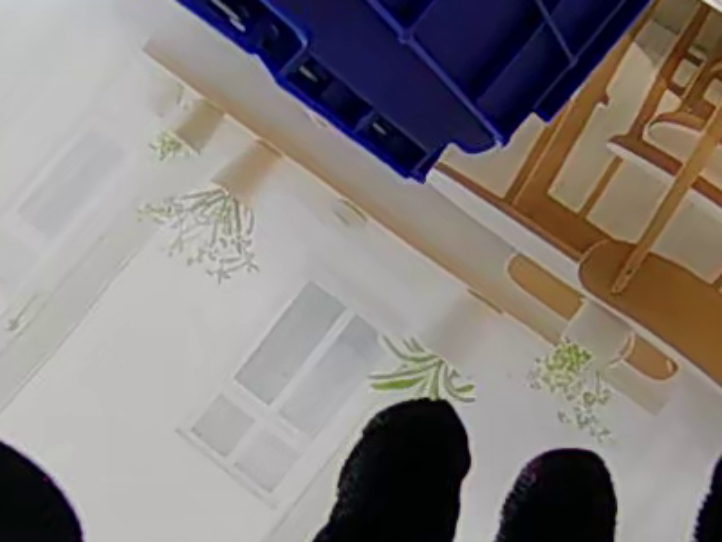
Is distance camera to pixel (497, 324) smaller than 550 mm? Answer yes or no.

No

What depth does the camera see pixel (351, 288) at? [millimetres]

752 mm

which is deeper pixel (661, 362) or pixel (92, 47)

Pixel (92, 47)

